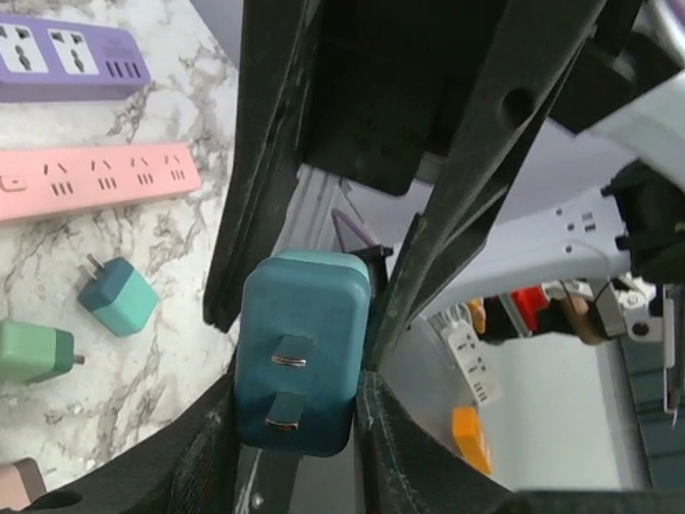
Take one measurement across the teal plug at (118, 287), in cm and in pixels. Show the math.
Real size ≈ 4.4 cm
Endpoints: (93, 316), (135, 270)
Apparent size = √((135 − 93)² + (316 − 270)²) = 62 px
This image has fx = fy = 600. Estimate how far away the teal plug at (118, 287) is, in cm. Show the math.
Distance = focal length × real size ÷ apparent size = 600 × 4.4 ÷ 62 = 42.6 cm
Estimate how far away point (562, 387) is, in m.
2.64
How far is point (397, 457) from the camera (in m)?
0.09
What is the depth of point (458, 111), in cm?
18.0
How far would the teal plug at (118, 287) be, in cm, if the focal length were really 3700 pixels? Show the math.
Distance = focal length × real size ÷ apparent size = 3700 × 4.4 ÷ 62 = 262.6 cm
